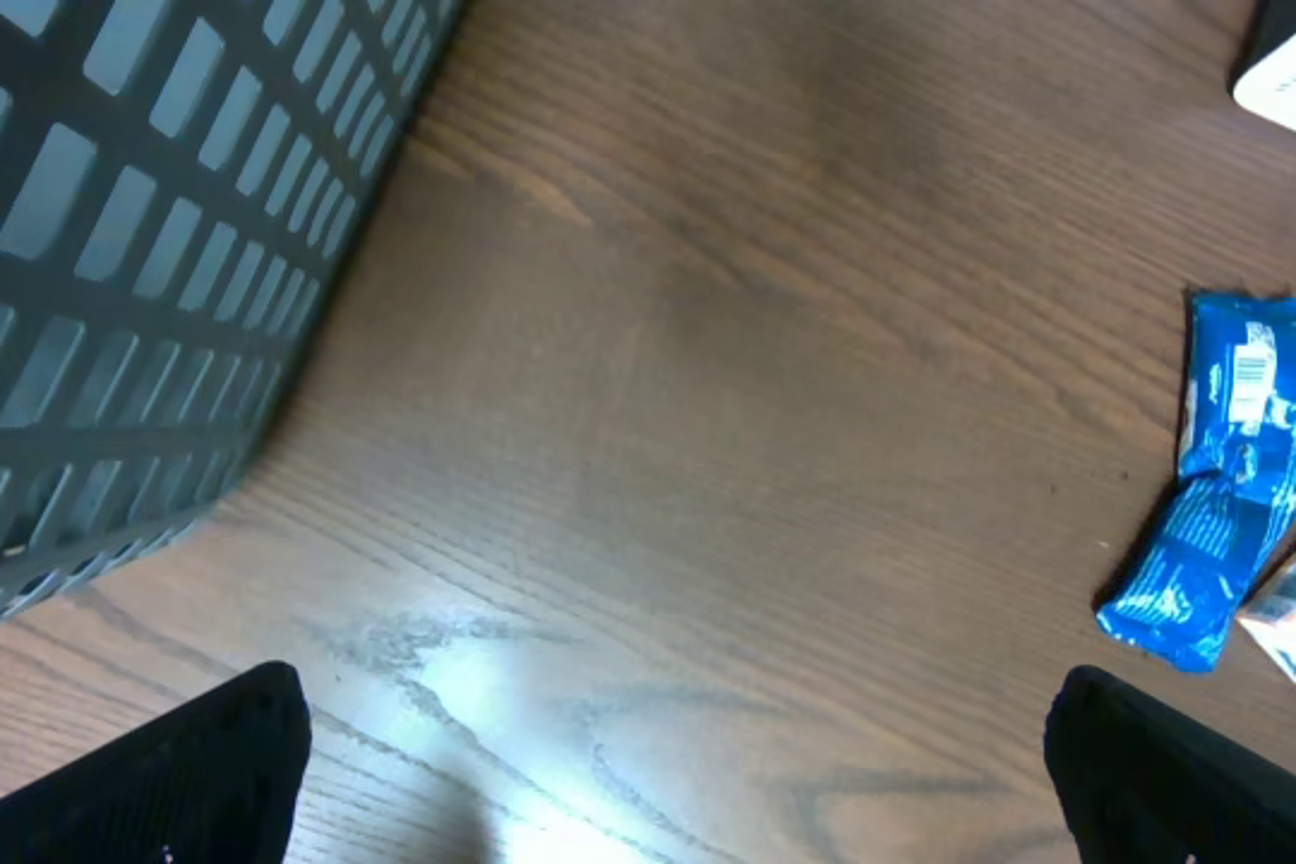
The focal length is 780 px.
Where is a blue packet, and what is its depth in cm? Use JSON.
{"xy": [1230, 514], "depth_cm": 37.0}
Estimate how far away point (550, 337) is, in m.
0.36
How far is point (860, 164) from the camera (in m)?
0.38
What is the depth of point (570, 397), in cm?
36.4
